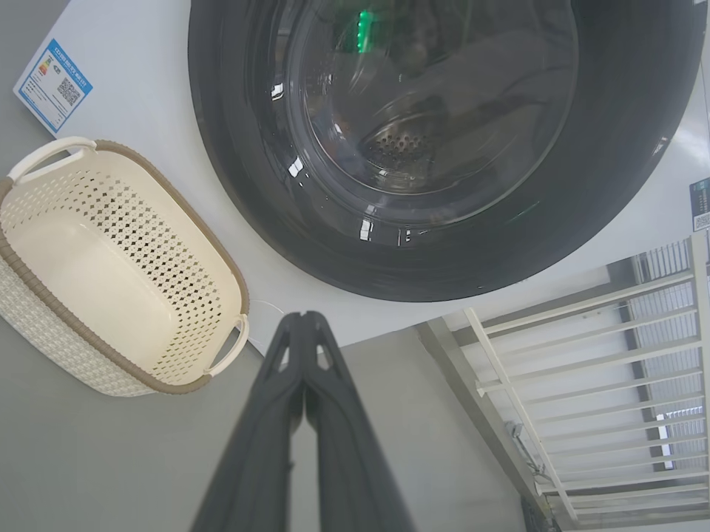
### Does the camera see point (x=677, y=400) at a greater distance than point (x=14, y=191)? (Y/N)
Y

### When you look at this photo, can you tell me which of the two, point (x=648, y=456) or point (x=76, y=425), is positioned farther away from the camera that took it?
point (x=648, y=456)

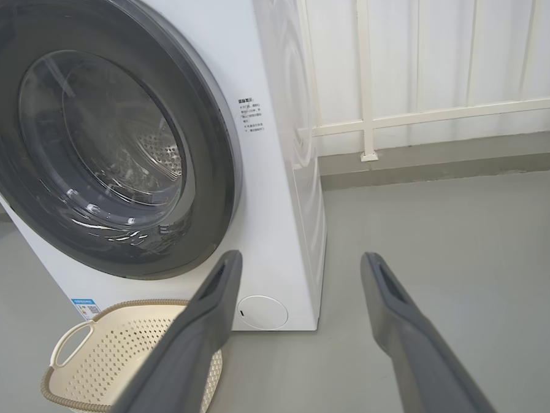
### Does the camera see point (x=354, y=253) at a greater distance than point (x=465, y=342)? (Y/N)
Y

### When you look at this photo, can you tell me which of the two, point (x=483, y=56) or point (x=85, y=397), is positioned farther away from the camera that took it?
point (x=483, y=56)

